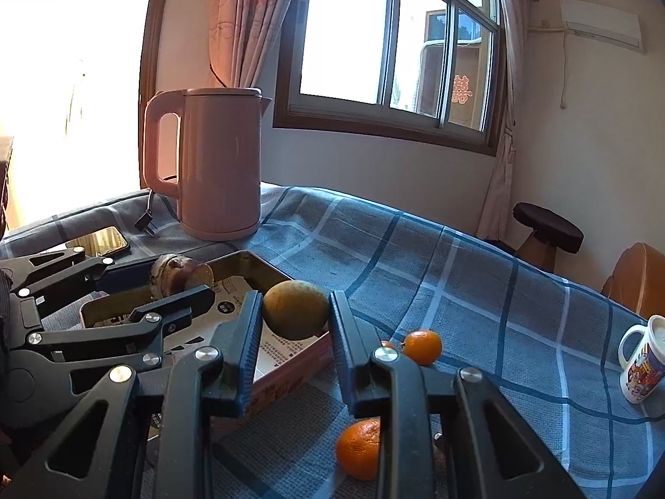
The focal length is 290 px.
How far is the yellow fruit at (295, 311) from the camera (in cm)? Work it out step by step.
Physical size ≈ 2.4 cm
Opposite edges: (292, 340), (299, 281)
Apparent size = √((299 − 292)² + (340 − 281)²) = 59 px
Depth = focal length × physical size ÷ apparent size = 290 × 2.4 ÷ 59 = 11.8 cm
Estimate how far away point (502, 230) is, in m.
1.940
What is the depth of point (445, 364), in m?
0.241
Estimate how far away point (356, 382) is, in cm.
6.9
